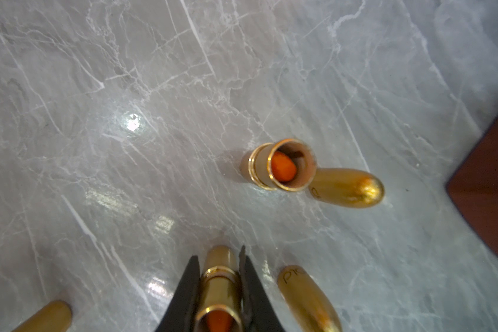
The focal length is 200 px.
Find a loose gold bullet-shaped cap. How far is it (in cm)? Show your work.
Location: (307, 298)
Opposite edges: (292, 313), (324, 294)
Size in the image = √((324 − 292)² + (313 − 294)²) = 37 px
Real size ≈ 1.8 cm
Distance = focal length × real size ÷ size in the image = 200 × 1.8 ÷ 37 = 9.7 cm
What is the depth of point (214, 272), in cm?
8.2
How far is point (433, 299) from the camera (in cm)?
11.9
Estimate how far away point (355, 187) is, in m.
0.089
